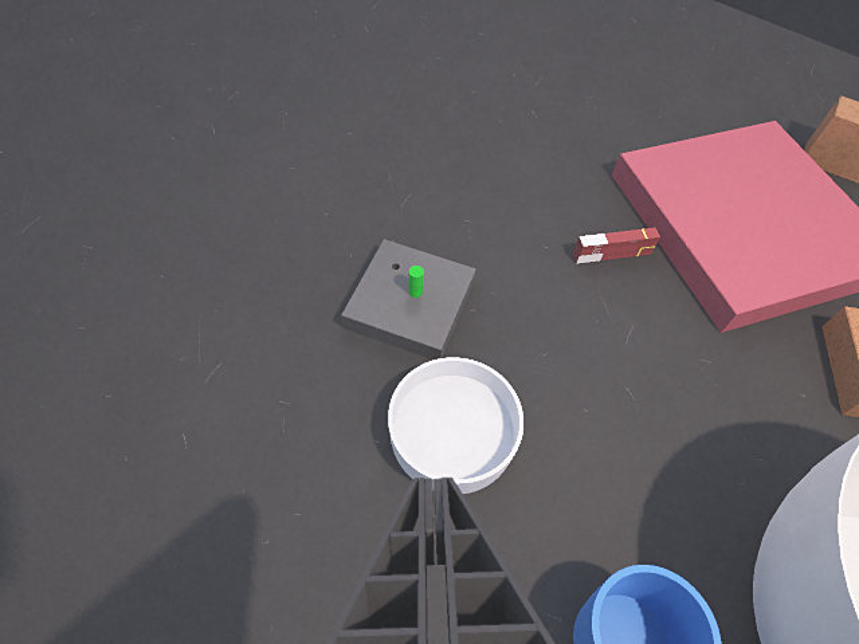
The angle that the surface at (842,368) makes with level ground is 90°.
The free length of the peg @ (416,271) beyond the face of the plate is 0.025 meters.
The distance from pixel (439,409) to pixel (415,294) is 0.087 meters.
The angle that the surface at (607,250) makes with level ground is 89°.
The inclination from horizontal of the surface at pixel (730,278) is 0°.
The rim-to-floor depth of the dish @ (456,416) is 0.020 meters.
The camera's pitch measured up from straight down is 33°.
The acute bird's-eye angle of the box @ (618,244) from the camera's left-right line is 11°.
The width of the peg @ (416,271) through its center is 0.010 meters.
